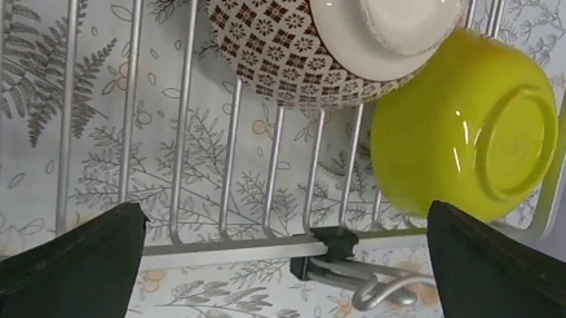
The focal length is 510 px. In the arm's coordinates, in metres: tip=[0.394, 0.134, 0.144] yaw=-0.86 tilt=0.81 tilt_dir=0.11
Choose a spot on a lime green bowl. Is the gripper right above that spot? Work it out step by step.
Lime green bowl: at (464, 136)
Where the gripper would land: (157, 135)
Error right in the image ≈ 0.119 m
Error up in the image ≈ 0.005 m
Image right, in the arm's axes = (cos(yaw), sin(yaw)) = (cos(-0.86), sin(-0.86)) = (0.652, -0.758)
Image up, in the arm's axes = (-sin(yaw), cos(yaw)) = (0.758, 0.652)
Move = error right × image right + error up × image up = 0.119 × (0.652, -0.758) + 0.005 × (0.758, 0.652) = (0.081, -0.087) m
Goal = tip + move = (0.394, 0.134) + (0.081, -0.087) = (0.475, 0.047) m
Distance to move = √(0.081² + (-0.087)²) = 0.119 m
Lined up (within 0.02 m)? 0.119 ≥ 0.02, so no
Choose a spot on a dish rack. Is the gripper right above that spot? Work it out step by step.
Dish rack: at (356, 277)
Where the gripper would land: (157, 135)
Error right in the image ≈ 0.059 m
Error up in the image ≈ -0.054 m
Image right, in the arm's axes = (cos(yaw), sin(yaw)) = (cos(-0.86), sin(-0.86)) = (0.652, -0.758)
Image up, in the arm's axes = (-sin(yaw), cos(yaw)) = (0.758, 0.652)
Move = error right × image right + error up × image up = 0.059 × (0.652, -0.758) + (-0.054) × (0.758, 0.652) = (-0.002, -0.080) m
Goal = tip + move = (0.394, 0.134) + (-0.002, -0.080) = (0.392, 0.054) m
Distance to move = √((-0.002)² + (-0.080)²) = 0.080 m
Lined up (within 0.02 m)? 0.080 ≥ 0.02, so no
